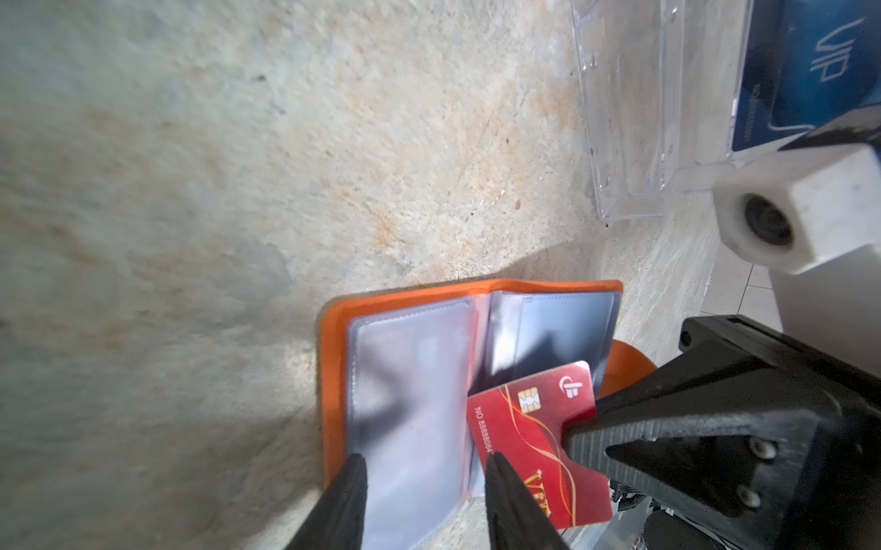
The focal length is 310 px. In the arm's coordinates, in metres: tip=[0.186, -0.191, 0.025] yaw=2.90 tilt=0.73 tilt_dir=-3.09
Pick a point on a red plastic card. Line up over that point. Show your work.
Red plastic card: at (529, 429)
Where the gripper would land: (393, 443)
Offset right in the image ~ 0.058 m
Offset up in the image ~ -0.015 m (measured parallel to the ground, though from here the point appears above the landing spot)
Image right, in the arm's axes = (cos(yaw), sin(yaw)) = (cos(2.90), sin(2.90)) = (-0.971, 0.239)
Image up, in the arm's axes = (-sin(yaw), cos(yaw)) = (-0.239, -0.971)
Move = offset right * image right + offset up * image up = 0.058 * (-0.971, 0.239) + (-0.015) * (-0.239, -0.971) = (-0.053, 0.028) m
Target = tip + move = (0.186, -0.191) + (-0.053, 0.028) = (0.133, -0.163) m
Distance to move = sqrt((-0.053)**2 + 0.028**2) = 0.060 m
Lined up to begin with (within 0.02 m)? 0.060 >= 0.02, so no
